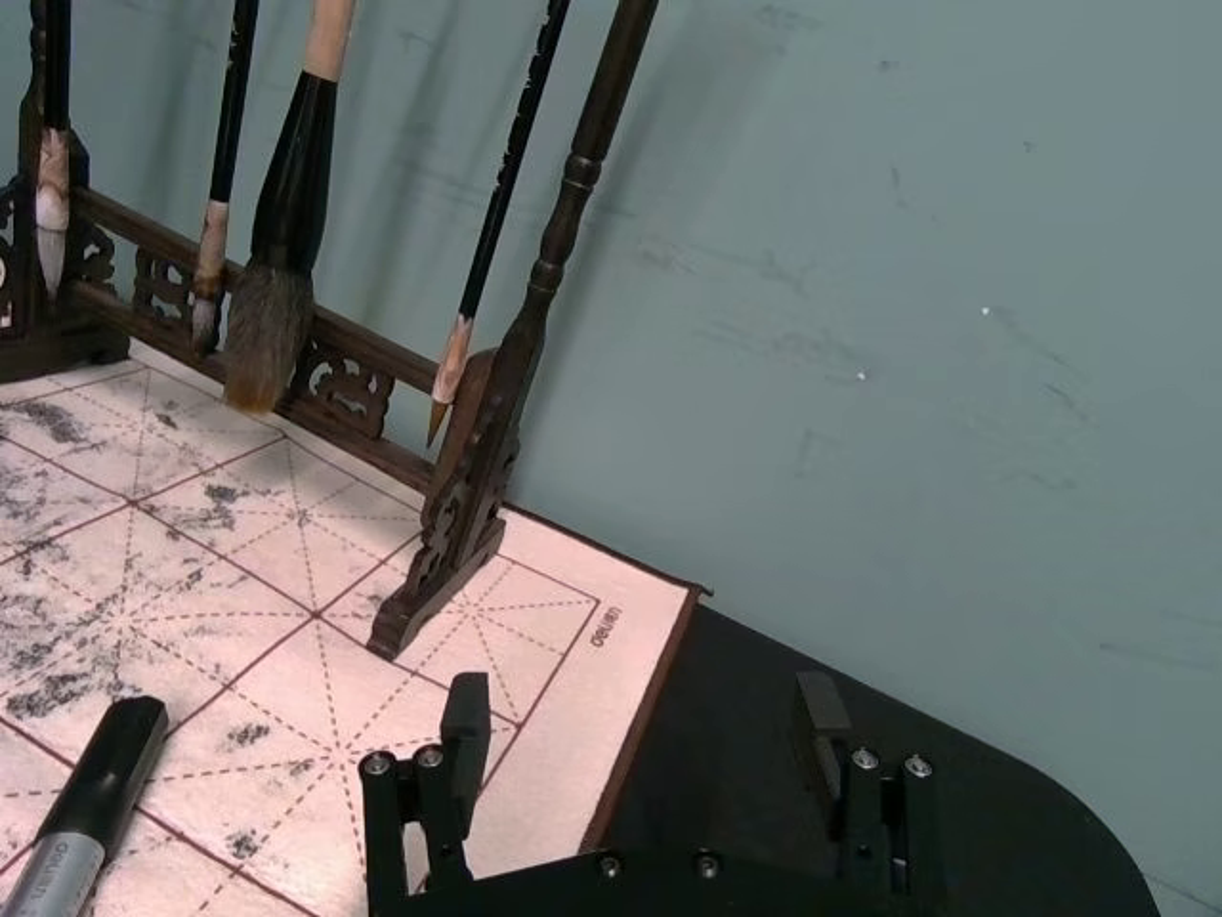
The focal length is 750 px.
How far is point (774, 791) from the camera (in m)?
0.311
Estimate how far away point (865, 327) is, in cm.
36.4
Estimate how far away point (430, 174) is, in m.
0.398
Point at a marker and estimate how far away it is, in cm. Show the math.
Location: (86, 822)
Endpoints: (57, 797), (125, 831)
Size in the image = √((125 - 57)² + (831 - 797)²) = 76 px
True size ≈ 2.1 cm
Distance = focal length · true size / size in the image = 750 · 2.1 / 76 = 20.7 cm
